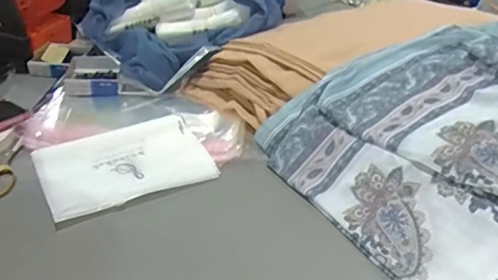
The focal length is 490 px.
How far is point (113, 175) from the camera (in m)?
0.709
